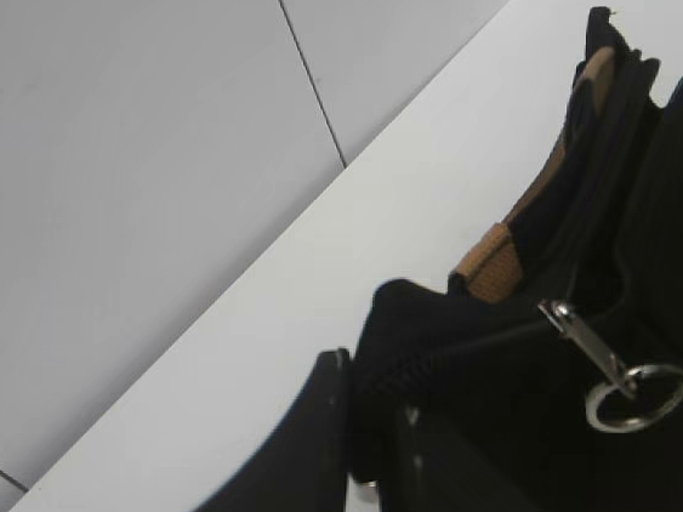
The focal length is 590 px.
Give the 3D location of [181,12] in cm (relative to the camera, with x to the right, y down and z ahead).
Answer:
(-12.1, -18.3, 45.1)

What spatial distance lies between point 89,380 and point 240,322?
5.01 inches

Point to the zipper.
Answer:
[593, 348]

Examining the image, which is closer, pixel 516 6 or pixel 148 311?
pixel 148 311

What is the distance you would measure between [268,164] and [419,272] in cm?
18.5

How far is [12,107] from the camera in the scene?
38.8 cm

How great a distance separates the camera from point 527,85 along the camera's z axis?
0.606 meters

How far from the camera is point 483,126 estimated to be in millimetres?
576

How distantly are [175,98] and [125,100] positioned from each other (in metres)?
0.040

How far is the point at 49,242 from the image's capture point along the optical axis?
0.427m

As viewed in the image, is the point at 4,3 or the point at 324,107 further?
the point at 324,107

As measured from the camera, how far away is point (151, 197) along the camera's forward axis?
1.566 feet

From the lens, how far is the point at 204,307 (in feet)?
1.793

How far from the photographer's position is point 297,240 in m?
0.534

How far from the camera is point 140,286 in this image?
49.2 cm

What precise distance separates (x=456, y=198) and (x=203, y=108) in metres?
0.226

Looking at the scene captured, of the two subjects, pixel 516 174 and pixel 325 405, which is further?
pixel 516 174

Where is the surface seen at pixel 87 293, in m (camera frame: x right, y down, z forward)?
(-0.192, 0.028, 0.460)
